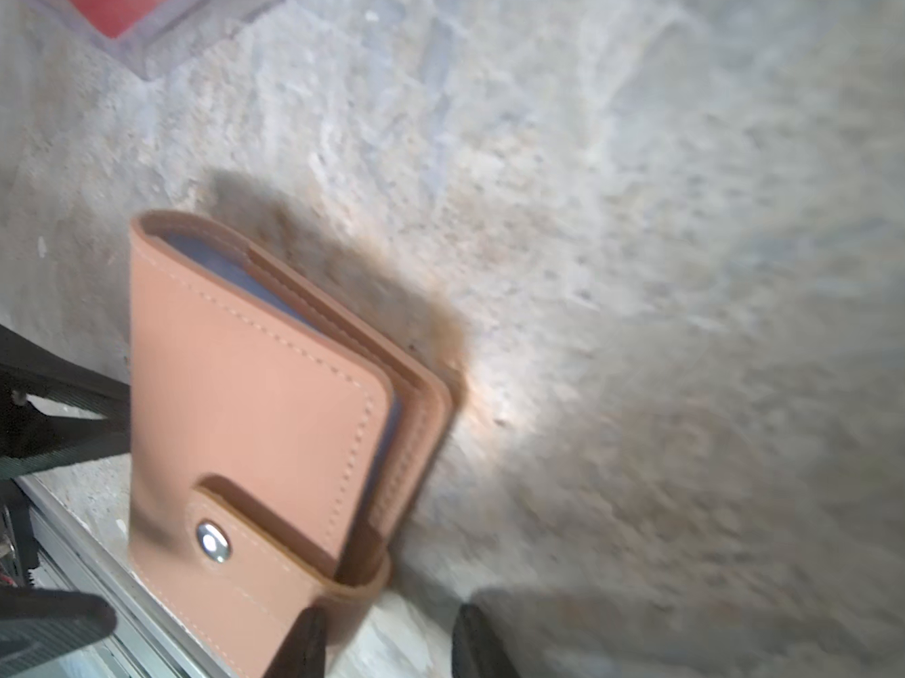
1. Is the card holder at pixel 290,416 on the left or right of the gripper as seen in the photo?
left
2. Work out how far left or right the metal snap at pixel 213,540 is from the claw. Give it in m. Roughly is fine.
About 0.04 m to the left.
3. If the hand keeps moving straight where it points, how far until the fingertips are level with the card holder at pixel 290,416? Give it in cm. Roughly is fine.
The card holder at pixel 290,416: 1 cm.
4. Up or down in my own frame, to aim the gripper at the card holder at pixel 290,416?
Shift up.
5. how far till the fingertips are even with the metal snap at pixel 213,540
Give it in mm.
16 mm in the pointing direction.
